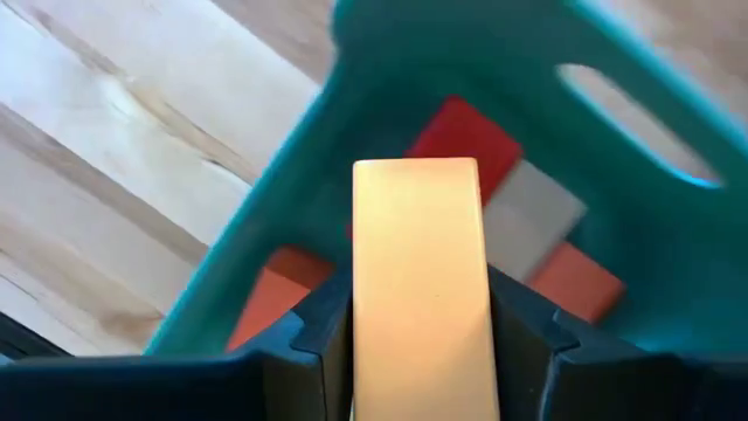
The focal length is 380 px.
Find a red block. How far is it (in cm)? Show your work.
Location: (461, 133)
Edges: (429, 124), (503, 179)
Size in pixels = √((503 − 429)² + (179 − 124)²) = 92 px
Real size ≈ 3.2 cm
Depth = focal length × real size / size in pixels = 380 × 3.2 / 92 = 13.2 cm
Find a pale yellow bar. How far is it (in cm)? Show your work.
Location: (424, 373)
Edges: (354, 290), (487, 289)
Size in pixels = √((487 − 354)² + (290 − 289)²) = 133 px
Real size ≈ 2.9 cm
Depth = focal length × real size / size in pixels = 380 × 2.9 / 133 = 8.3 cm
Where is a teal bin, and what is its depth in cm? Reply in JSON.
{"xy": [427, 50], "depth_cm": 14.2}
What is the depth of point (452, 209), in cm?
8.6
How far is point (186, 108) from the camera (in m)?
0.160
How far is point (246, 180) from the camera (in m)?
0.167
